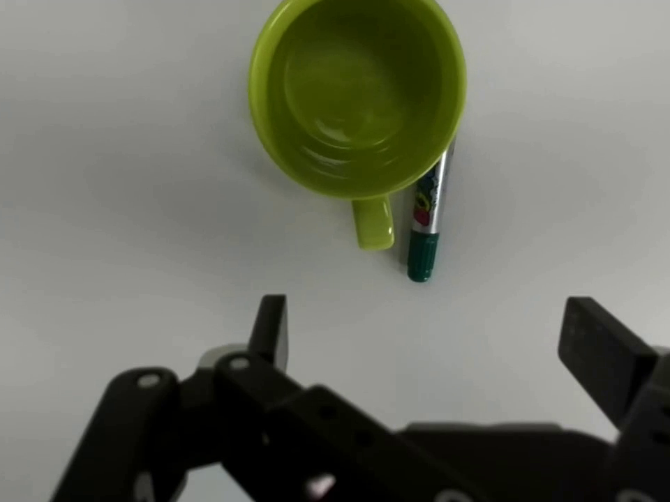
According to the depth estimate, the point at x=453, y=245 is 13 in from the camera.
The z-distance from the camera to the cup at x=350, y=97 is 11 in.
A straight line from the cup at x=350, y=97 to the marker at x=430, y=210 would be 3 in long.
